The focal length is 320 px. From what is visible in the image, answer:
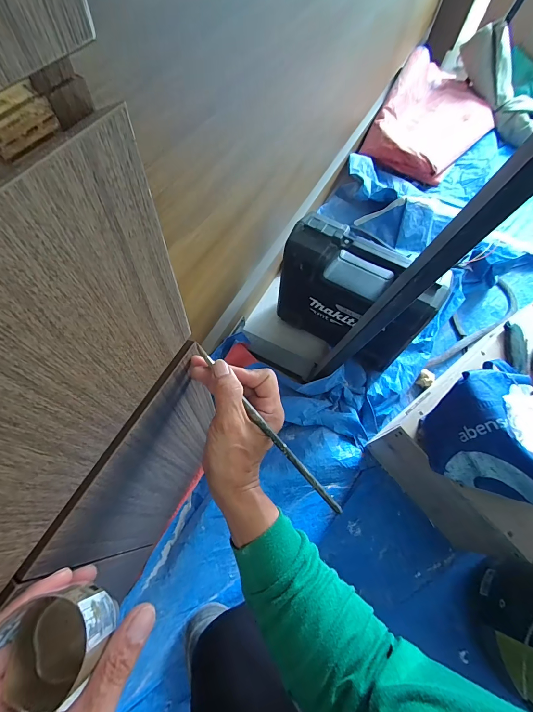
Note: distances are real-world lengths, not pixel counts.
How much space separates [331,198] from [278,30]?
0.709 m

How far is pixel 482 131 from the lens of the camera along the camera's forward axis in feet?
4.170

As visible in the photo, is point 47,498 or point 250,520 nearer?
point 47,498

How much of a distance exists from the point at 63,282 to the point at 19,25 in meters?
0.088

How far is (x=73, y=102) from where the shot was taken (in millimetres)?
140

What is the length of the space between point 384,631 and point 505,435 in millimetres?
303

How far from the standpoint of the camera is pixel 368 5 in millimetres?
638

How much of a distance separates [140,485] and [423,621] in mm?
633

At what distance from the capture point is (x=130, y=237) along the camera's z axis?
0.589 ft

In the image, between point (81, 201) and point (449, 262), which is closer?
point (81, 201)

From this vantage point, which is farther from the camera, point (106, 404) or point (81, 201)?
point (106, 404)

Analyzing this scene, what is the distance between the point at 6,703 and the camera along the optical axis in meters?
0.181

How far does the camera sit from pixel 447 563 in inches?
26.22

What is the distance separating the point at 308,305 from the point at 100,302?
24.55 inches

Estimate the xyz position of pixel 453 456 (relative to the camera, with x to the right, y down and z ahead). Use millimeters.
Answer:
(298, 159, 509)

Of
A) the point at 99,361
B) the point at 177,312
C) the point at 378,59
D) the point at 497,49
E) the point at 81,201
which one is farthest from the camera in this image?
the point at 497,49

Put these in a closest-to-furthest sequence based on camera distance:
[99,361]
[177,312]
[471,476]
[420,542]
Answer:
[99,361] < [177,312] < [471,476] < [420,542]

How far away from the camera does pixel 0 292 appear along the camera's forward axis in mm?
127

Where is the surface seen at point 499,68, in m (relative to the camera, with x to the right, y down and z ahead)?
(0.890, -1.097, 1.224)

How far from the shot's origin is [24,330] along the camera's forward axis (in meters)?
0.144

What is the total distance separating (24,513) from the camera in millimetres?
204

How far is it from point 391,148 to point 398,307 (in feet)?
3.249

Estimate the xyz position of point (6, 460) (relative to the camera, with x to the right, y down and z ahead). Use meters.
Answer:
(-0.137, 0.055, 0.169)
